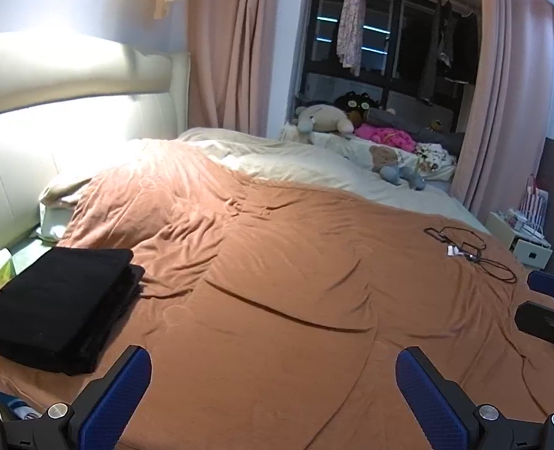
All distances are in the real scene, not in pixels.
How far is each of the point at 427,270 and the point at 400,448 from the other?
0.538 metres

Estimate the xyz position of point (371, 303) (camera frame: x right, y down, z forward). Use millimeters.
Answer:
(194, 158, 577)

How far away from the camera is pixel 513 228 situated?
4.619 ft

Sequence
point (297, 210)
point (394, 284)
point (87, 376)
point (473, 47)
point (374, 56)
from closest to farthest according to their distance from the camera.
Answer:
point (87, 376), point (394, 284), point (297, 210), point (473, 47), point (374, 56)

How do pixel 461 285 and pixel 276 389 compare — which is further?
pixel 461 285

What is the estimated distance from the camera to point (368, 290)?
0.619 metres

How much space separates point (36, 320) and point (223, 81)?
1689 mm

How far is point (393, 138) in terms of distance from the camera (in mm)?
1854

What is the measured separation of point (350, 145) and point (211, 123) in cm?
86.2

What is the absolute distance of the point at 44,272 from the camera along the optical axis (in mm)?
402

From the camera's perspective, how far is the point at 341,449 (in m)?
0.284

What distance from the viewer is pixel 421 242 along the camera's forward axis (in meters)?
0.884

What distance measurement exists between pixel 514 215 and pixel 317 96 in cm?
186.4

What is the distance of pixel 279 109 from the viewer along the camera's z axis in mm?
1806

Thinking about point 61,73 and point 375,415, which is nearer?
point 375,415

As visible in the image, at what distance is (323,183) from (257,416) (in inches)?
38.89

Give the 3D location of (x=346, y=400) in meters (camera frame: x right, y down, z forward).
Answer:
(0.101, 0.242, 0.358)

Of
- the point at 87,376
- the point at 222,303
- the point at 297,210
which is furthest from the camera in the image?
the point at 297,210

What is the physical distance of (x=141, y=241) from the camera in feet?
2.241

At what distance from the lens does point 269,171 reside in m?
1.200

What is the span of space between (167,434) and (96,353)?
16.0 centimetres

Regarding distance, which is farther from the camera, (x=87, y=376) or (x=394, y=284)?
(x=394, y=284)

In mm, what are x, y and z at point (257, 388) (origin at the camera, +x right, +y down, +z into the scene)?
(-26, 220, 362)
